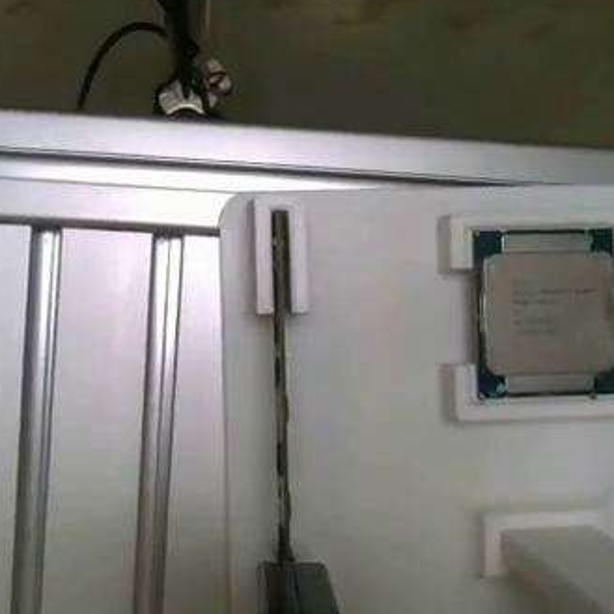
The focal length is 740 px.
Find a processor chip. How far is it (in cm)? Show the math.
Location: (545, 282)
Opposite edges: (544, 231), (548, 393)
Span in the image = sqrt((548 - 544)^2 + (393 - 231)^2) = 162 px
Actual span: about 5.0 cm
Distance = focal length * actual span / span in the image = 740 * 5.0 / 162 = 22.8 cm
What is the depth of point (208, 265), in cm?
24.1
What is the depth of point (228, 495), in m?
0.235
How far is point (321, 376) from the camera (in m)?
0.234
